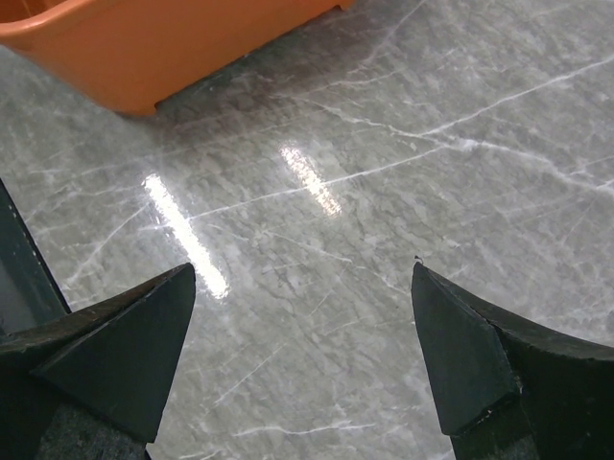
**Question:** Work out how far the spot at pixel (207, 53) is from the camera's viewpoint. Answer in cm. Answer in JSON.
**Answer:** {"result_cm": 36.6}

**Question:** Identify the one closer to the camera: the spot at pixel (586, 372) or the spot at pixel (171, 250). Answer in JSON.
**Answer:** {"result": "spot at pixel (586, 372)"}

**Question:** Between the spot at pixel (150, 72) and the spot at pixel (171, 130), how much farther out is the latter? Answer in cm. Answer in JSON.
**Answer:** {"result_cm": 6.4}

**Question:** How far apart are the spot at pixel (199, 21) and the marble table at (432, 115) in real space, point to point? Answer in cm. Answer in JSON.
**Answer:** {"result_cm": 24.0}

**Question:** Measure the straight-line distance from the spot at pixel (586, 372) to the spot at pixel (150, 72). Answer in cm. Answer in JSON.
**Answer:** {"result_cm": 39.3}

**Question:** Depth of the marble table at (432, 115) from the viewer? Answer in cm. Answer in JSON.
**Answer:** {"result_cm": 39.1}

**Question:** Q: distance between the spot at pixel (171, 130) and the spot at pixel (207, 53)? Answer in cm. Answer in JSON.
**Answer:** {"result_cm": 9.7}

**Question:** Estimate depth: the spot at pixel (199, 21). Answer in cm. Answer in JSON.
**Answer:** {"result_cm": 32.1}

